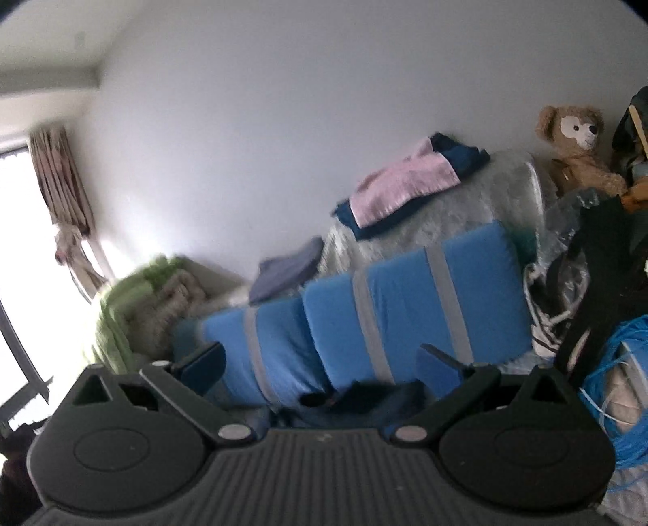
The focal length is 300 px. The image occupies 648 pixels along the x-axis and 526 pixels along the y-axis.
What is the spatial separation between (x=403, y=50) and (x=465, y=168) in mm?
450

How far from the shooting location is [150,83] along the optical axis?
96.0 centimetres

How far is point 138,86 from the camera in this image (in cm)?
97.8

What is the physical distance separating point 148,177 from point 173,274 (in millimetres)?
473

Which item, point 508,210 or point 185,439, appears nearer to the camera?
point 185,439

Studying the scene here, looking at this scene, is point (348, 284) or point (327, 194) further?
point (327, 194)

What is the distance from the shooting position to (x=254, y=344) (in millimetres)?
888

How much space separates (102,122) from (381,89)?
137.9cm

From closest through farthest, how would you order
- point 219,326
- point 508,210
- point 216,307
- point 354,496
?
point 354,496 < point 508,210 < point 219,326 < point 216,307

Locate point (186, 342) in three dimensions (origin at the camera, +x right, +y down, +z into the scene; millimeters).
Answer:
(-487, 236, 977)

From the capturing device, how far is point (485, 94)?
704mm

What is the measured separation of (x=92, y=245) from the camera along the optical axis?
1415 millimetres

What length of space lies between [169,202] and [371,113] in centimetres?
91.4

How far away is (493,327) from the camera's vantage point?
62.5cm

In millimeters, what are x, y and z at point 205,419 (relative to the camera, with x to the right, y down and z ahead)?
(-29, 35, 64)

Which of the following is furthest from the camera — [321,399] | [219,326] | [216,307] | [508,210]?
[216,307]

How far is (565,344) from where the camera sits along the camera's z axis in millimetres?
470

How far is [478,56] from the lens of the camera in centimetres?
65.4

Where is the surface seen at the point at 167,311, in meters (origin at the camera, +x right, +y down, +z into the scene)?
(-0.616, 0.141, 1.070)

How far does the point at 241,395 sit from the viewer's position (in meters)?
0.924

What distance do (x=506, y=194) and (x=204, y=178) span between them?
105.5cm

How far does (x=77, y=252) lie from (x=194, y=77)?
111.7 centimetres

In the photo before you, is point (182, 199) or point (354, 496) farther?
point (182, 199)
